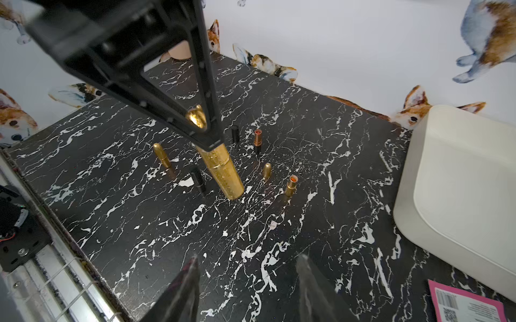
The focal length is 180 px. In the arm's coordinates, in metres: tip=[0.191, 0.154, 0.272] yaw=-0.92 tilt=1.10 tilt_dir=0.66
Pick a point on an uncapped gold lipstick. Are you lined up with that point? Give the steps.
Uncapped gold lipstick: pixel (291, 186)
Going straight down, the gripper lands at: (252, 292)
Gap right in the image: about 0.081 m
Gap up in the image: about 0.171 m
Image right, in the arm's axes = (cos(yaw), sin(yaw)) = (cos(-0.92), sin(-0.92)) = (0.606, -0.796)
Image up, in the arm's axes = (-sin(yaw), cos(yaw)) = (0.796, 0.606)
Move = gap right * image right + gap up * image up = 0.081 * (0.606, -0.796) + 0.171 * (0.796, 0.606) = (0.185, 0.039) m
Target = tip + move = (0.191, 0.154) + (0.185, 0.039) = (0.376, 0.193) m
Length of the move = sqrt(0.185^2 + 0.039^2) = 0.189 m
Lined up (within 0.02 m)? 0.189 >= 0.02, so no
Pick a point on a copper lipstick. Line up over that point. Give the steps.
Copper lipstick: pixel (257, 138)
Going straight down, the gripper lands at: (252, 292)
Gap right in the image: about 0.010 m
Gap up in the image: about 0.285 m
Image right, in the arm's axes = (cos(yaw), sin(yaw)) = (cos(-0.92), sin(-0.92)) = (0.606, -0.796)
Image up, in the arm's axes = (-sin(yaw), cos(yaw)) = (0.796, 0.606)
Move = gap right * image right + gap up * image up = 0.010 * (0.606, -0.796) + 0.285 * (0.796, 0.606) = (0.233, 0.165) m
Target = tip + move = (0.191, 0.154) + (0.233, 0.165) = (0.424, 0.319) m
Length of the move = sqrt(0.233^2 + 0.165^2) = 0.286 m
Lined up before the move (within 0.02 m)? 0.286 >= 0.02, so no
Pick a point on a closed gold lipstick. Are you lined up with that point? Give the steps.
Closed gold lipstick: pixel (162, 156)
Going straight down, the gripper lands at: (252, 292)
Gap right in the image: about -0.209 m
Gap up in the image: about 0.240 m
Image right, in the arm's axes = (cos(yaw), sin(yaw)) = (cos(-0.92), sin(-0.92)) = (0.606, -0.796)
Image up, in the arm's axes = (-sin(yaw), cos(yaw)) = (0.796, 0.606)
Move = gap right * image right + gap up * image up = -0.209 * (0.606, -0.796) + 0.240 * (0.796, 0.606) = (0.064, 0.312) m
Target = tip + move = (0.191, 0.154) + (0.064, 0.312) = (0.255, 0.466) m
Length of the move = sqrt(0.064^2 + 0.312^2) = 0.318 m
Lined up (within 0.02 m)? 0.318 >= 0.02, so no
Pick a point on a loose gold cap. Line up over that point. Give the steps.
Loose gold cap: pixel (267, 170)
Going straight down, the gripper lands at: (252, 292)
Gap right in the image: about 0.033 m
Gap up in the image: about 0.219 m
Image right, in the arm's axes = (cos(yaw), sin(yaw)) = (cos(-0.92), sin(-0.92)) = (0.606, -0.796)
Image up, in the arm's axes = (-sin(yaw), cos(yaw)) = (0.796, 0.606)
Move = gap right * image right + gap up * image up = 0.033 * (0.606, -0.796) + 0.219 * (0.796, 0.606) = (0.194, 0.106) m
Target = tip + move = (0.191, 0.154) + (0.194, 0.106) = (0.385, 0.260) m
Length of the move = sqrt(0.194^2 + 0.106^2) = 0.221 m
Lined up before the move (within 0.02 m)? 0.221 >= 0.02, so no
